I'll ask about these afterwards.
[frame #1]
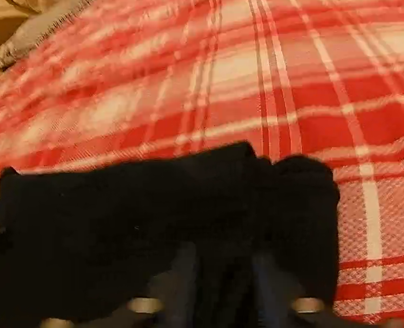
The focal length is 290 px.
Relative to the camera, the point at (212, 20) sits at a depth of 38.0 centimeters.
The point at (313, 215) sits 12.3 centimeters from the camera.
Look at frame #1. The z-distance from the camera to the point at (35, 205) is 20.4 centimeters.
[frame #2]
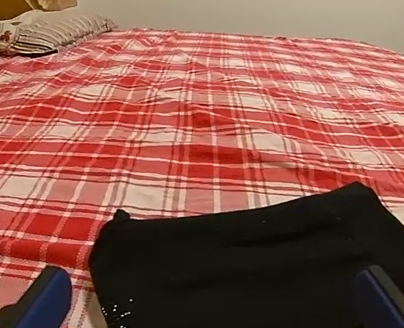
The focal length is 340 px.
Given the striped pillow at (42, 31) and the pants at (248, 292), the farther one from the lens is the striped pillow.
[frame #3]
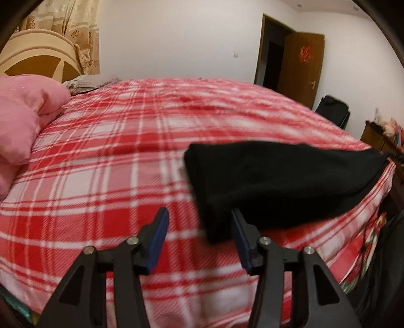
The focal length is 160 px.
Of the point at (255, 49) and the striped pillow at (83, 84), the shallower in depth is the striped pillow at (83, 84).
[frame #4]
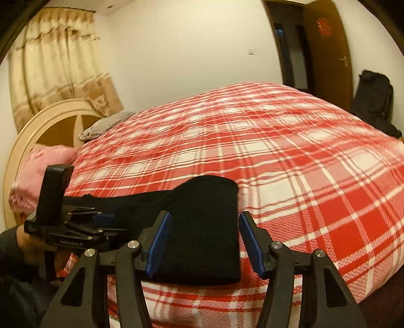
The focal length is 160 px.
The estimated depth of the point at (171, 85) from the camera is 206.0 centimeters.
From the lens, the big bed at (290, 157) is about 24.9 centimeters away.
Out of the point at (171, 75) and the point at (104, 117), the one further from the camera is the point at (171, 75).
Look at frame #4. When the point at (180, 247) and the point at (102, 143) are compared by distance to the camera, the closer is the point at (180, 247).
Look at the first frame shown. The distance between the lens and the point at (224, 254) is 11.9 centimeters.
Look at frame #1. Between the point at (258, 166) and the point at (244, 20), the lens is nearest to the point at (258, 166).
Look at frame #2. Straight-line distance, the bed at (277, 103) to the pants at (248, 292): 47.6 centimeters.
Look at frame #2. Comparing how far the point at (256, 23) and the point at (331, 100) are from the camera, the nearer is the point at (331, 100).
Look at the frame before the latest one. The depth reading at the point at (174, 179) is 17.9 centimeters.
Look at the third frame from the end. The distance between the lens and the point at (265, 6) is 213.2 centimeters.
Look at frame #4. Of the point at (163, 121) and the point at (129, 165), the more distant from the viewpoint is the point at (163, 121).
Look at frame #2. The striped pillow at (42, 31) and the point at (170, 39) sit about 47.2 centimeters from each other.
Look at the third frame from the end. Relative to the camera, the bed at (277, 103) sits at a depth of 65.2 centimeters.
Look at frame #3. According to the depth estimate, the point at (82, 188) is 15.2 centimeters from the camera.
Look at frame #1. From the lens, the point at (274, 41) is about 26.6 centimeters away.
